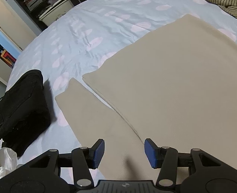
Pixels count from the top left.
Prompt: How far off is the surface at x=120, y=3 from whoever took this picture in m? Leave out the unit.
Response: 0.714

Prompt: Between the bed at x=91, y=32 and the surface at x=80, y=155, which is further from where the shot was taken?
Response: bed at x=91, y=32

Prompt: Tell me how far into the scene the surface at x=69, y=170 sits, measured from the camera. In m, please. Leave out the unit.
Response: 0.265

Prompt: Give me the range from the camera to the surface at x=15, y=89. In m, please. Leave out the unit.
Response: 0.382

Prompt: is the surface at x=108, y=97 more distant from the lens than the beige garment at x=177, y=88
Response: yes

Prompt: Camera-to-surface at x=235, y=95 range in m? Leave out the unit.
Response: 0.206

Prompt: Where along the depth axis is the surface at x=19, y=73, counting from the camera in m? Leave out the unit.
Response: 0.830

Prompt: dist the beige garment at x=177, y=88 to the bed at x=91, y=32 in m? Leave out the unit.
Response: 0.484

